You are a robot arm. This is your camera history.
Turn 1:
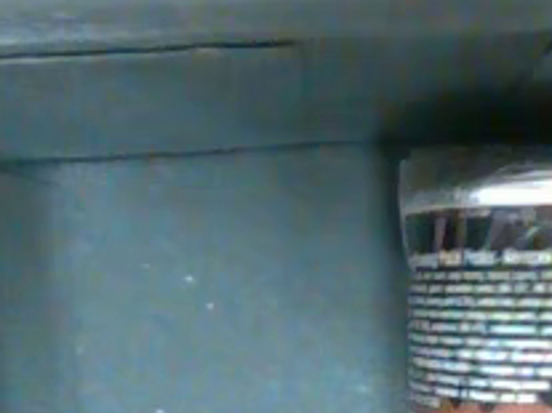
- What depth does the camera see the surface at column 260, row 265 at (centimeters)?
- The depth is 20.7 cm.
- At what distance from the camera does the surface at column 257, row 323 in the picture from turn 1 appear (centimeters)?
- Looks like 20.6 cm.
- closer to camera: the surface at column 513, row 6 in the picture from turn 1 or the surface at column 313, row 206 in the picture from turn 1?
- Going with the surface at column 513, row 6 in the picture from turn 1.
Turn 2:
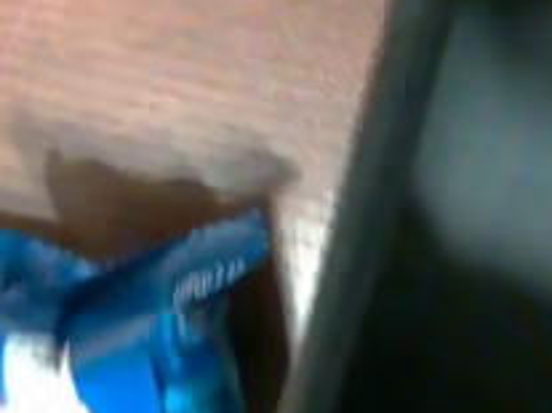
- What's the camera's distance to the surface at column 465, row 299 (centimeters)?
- Roughly 15.7 cm.
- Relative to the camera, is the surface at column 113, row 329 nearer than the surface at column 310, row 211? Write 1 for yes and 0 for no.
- 1
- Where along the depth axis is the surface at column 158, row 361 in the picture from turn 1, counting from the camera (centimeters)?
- Estimated at 20.6 cm.
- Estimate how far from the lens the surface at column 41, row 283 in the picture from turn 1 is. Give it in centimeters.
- Somewhere near 20.9 cm.
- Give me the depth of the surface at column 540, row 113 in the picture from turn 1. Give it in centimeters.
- About 18.4 cm from the camera.
